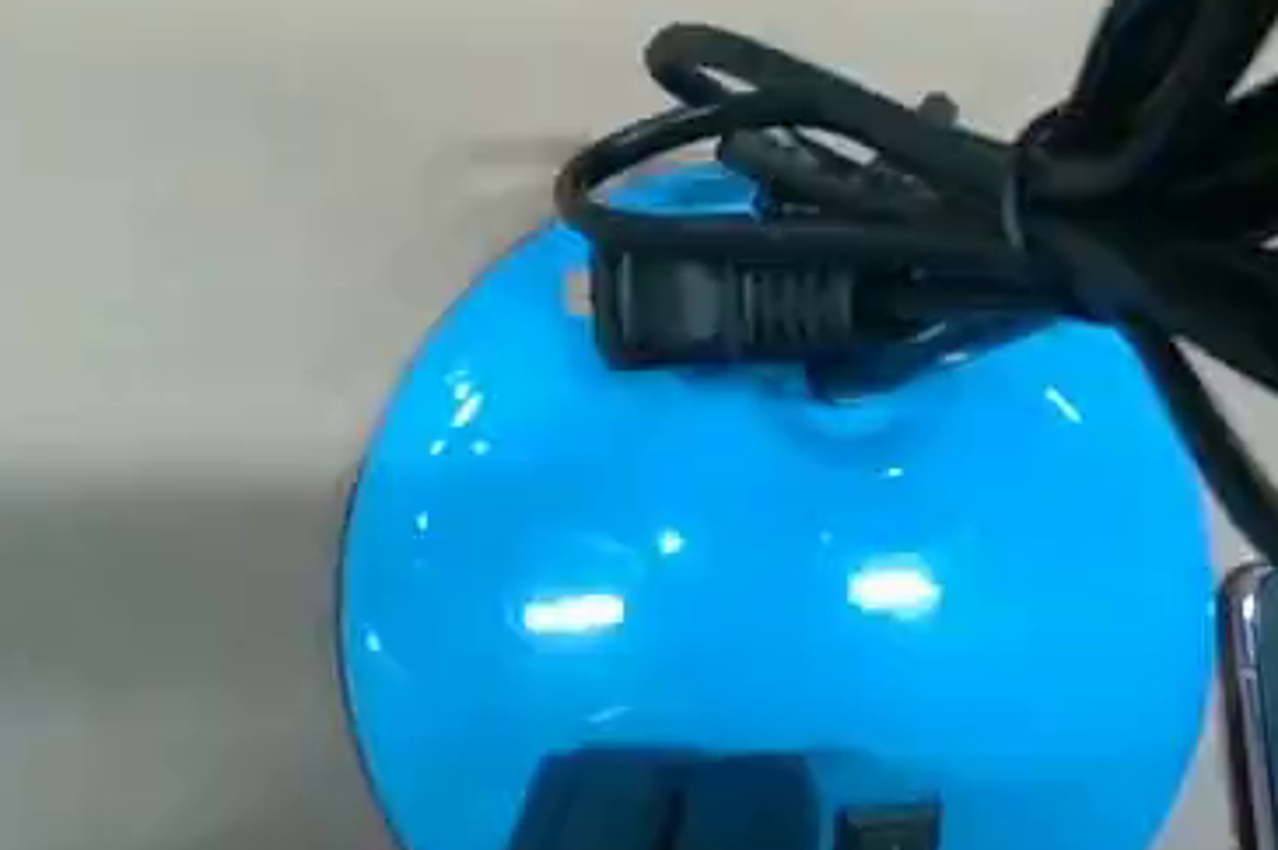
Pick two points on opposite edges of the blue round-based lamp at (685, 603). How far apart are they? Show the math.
Actual size ≈ 13.9 cm
Endpoints: (344, 538), (1204, 702)
Size in the image = √((1204 − 344)² + (702 − 538)²) = 875 px
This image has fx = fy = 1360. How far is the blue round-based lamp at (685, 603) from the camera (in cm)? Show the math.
Distance = focal length × actual size ÷ size in the image = 1360 × 13.9 ÷ 875 = 21.6 cm
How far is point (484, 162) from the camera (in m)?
0.21
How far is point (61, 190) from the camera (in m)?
0.20
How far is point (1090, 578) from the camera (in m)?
0.22
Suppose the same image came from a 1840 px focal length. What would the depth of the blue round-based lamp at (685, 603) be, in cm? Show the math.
Distance = focal length × actual size ÷ size in the image = 1840 × 13.9 ÷ 875 = 29.2 cm
